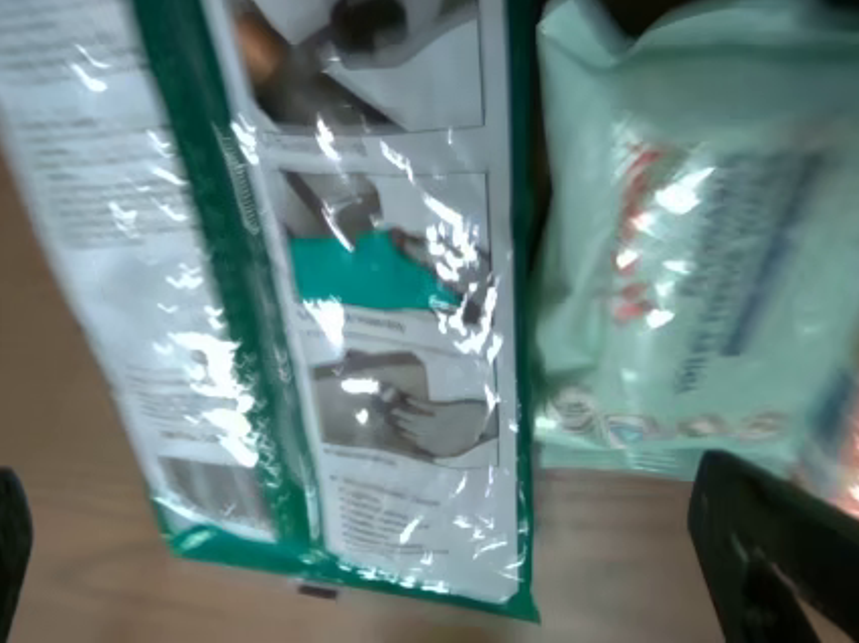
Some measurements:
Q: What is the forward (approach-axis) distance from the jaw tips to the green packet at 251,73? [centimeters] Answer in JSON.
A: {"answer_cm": 7.2}
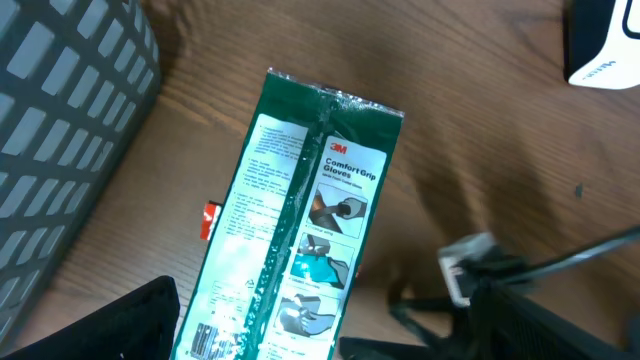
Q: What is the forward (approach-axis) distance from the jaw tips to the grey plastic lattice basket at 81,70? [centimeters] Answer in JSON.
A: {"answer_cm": 13.3}
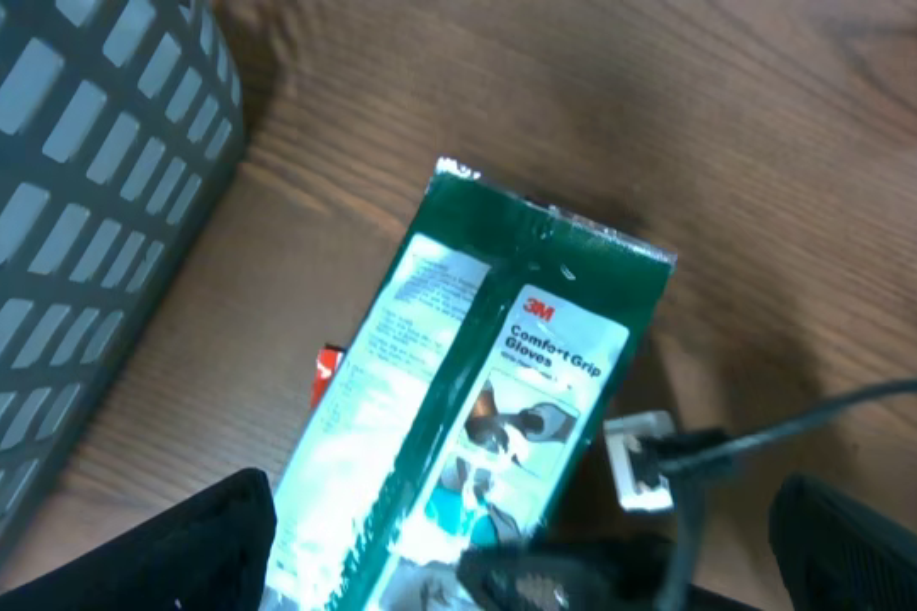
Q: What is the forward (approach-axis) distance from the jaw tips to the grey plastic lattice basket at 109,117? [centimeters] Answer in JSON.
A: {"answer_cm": 13.3}
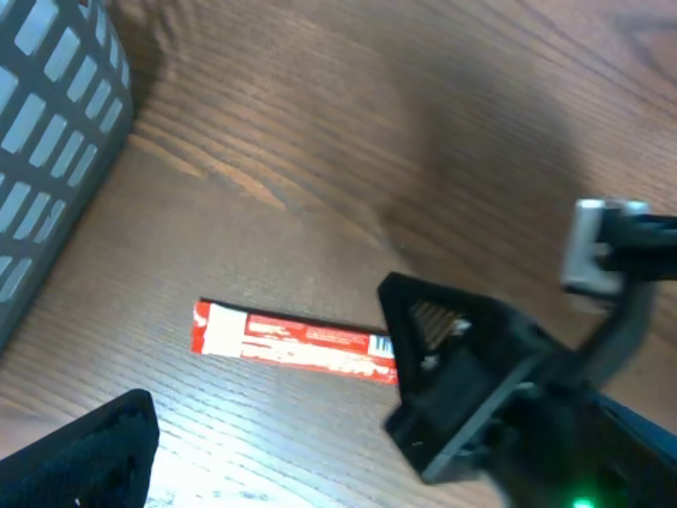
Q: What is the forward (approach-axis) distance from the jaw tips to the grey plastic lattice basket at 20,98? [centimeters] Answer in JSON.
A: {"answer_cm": 13.3}
